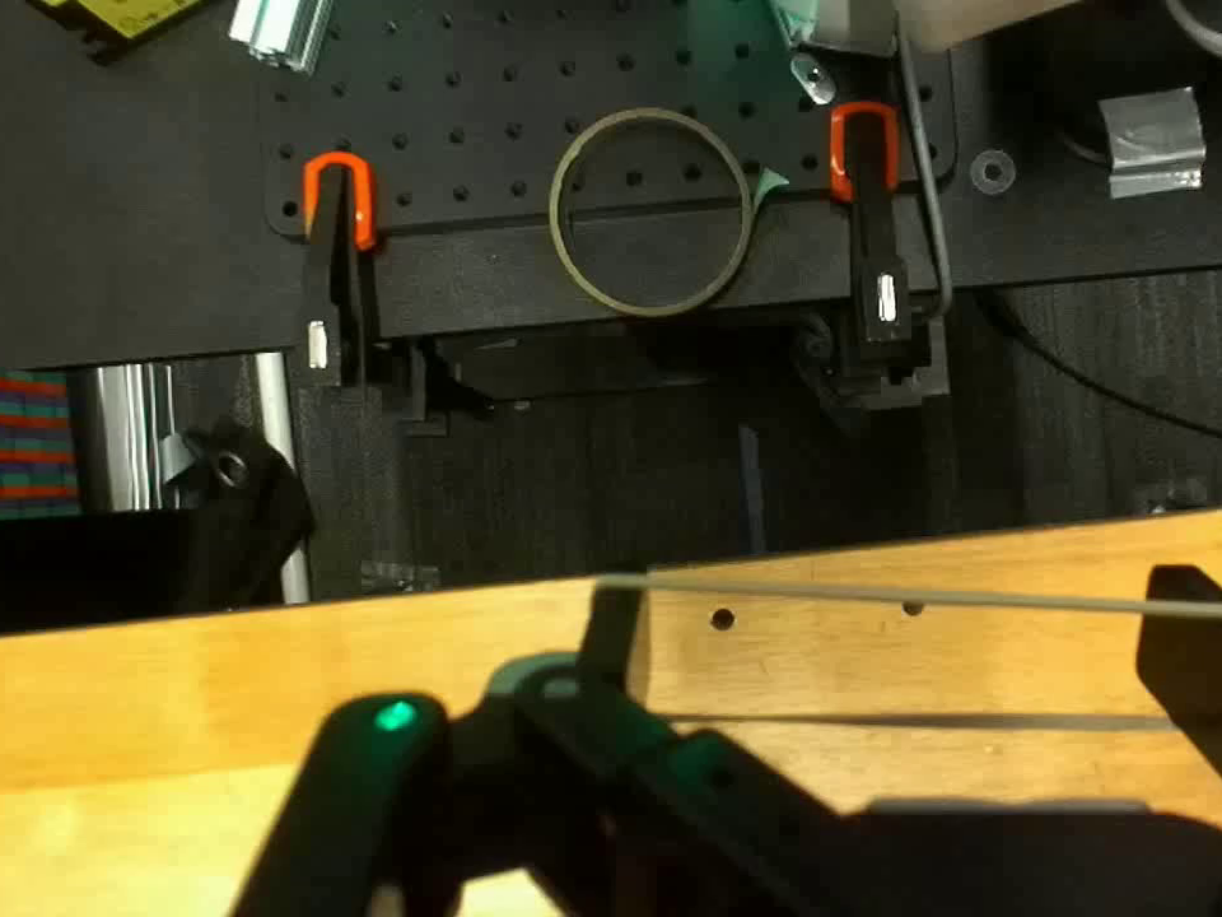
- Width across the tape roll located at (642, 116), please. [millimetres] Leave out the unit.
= 101
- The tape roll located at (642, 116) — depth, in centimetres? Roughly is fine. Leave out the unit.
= 45
